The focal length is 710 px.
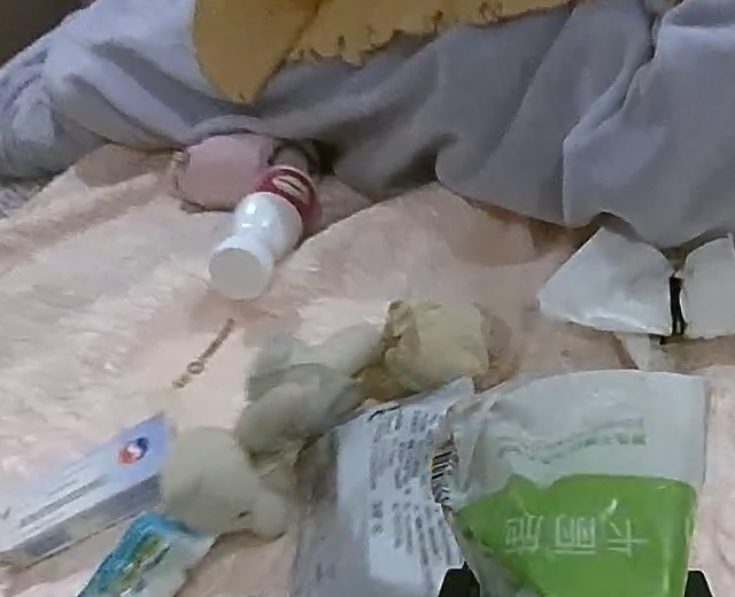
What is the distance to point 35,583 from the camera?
0.32 metres

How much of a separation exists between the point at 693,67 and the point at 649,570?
0.719 ft

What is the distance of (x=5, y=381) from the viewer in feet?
1.61

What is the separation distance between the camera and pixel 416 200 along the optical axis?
0.45 metres

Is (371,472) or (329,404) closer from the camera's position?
(371,472)

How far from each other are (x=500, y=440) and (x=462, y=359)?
7.53 inches

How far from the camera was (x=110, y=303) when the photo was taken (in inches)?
20.45

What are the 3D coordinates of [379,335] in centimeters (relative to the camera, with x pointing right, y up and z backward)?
(0.5, -1.6, -30.7)

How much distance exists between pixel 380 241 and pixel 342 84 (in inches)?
4.56

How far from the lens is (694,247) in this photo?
279mm

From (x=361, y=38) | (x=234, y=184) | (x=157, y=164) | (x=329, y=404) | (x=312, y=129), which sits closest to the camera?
(x=329, y=404)

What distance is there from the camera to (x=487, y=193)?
0.41 m

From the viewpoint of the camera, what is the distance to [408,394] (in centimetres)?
30.3

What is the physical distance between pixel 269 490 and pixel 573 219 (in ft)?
0.59

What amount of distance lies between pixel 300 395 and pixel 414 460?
0.05 metres

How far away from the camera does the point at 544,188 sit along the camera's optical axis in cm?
36.8

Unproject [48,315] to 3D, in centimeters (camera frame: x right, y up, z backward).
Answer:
(-26.7, -0.4, -54.8)

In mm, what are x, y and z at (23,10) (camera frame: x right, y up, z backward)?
(-1003, 815, -1707)

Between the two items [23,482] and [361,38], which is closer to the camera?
[23,482]

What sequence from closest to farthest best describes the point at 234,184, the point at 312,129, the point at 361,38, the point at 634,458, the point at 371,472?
the point at 634,458 < the point at 371,472 < the point at 361,38 < the point at 312,129 < the point at 234,184

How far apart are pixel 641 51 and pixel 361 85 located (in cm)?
19.8

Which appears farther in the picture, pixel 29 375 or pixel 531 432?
pixel 29 375

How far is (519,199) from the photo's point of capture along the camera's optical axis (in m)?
0.39
